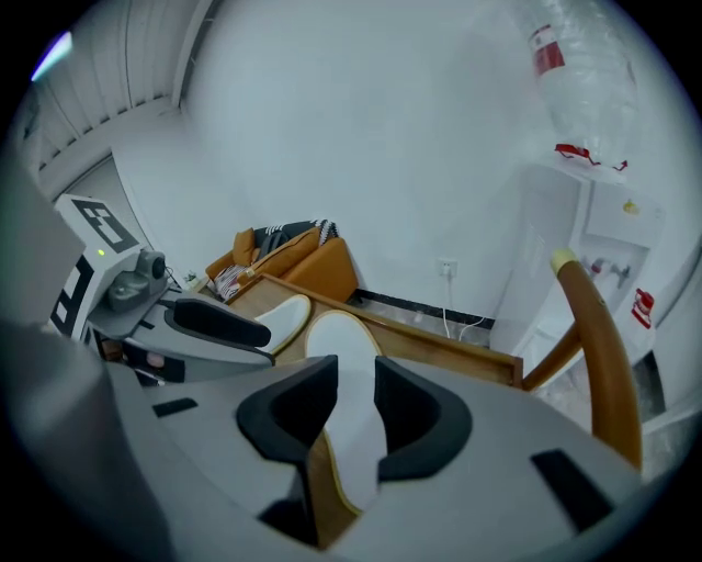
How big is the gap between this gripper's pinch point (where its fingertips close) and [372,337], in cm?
13.5

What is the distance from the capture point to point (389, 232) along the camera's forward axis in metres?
0.76

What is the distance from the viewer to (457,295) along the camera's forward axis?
74.5 cm

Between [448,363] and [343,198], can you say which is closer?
[448,363]

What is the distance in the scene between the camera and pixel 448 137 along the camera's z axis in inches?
15.35

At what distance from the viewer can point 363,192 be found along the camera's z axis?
2.315ft

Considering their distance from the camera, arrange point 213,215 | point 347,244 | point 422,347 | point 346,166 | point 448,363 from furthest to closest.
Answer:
1. point 213,215
2. point 347,244
3. point 346,166
4. point 422,347
5. point 448,363

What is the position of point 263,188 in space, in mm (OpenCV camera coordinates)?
(-729, -711, 1114)

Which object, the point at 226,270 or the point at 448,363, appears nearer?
the point at 448,363

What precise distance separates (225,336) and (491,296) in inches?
35.55

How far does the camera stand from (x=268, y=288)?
0.44 m

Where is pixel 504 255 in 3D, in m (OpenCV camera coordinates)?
(0.567, -0.086, 0.501)

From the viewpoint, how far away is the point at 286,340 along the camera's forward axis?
267 millimetres

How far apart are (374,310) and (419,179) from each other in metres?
0.84

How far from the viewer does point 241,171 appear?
115.4 centimetres

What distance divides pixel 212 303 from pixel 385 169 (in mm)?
694

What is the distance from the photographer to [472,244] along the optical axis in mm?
562

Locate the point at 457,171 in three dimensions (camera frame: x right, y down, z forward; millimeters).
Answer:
(342, -355, 442)

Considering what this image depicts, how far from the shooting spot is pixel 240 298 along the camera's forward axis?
433mm

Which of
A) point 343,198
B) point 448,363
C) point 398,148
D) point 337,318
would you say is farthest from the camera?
point 343,198

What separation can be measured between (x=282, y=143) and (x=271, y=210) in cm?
60.0

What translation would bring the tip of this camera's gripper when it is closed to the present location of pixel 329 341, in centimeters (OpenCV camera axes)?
(-3.2, 4.4, 13.0)

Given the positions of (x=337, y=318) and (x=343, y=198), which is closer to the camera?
(x=337, y=318)

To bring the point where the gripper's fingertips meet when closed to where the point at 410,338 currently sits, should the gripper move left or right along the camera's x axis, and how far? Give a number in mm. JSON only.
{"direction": "right", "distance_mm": 86}

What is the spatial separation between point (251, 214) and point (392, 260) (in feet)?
5.09

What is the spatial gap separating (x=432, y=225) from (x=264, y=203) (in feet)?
4.33

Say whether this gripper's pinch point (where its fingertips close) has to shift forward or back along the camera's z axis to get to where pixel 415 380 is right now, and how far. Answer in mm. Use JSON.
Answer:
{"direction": "back", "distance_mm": 38}
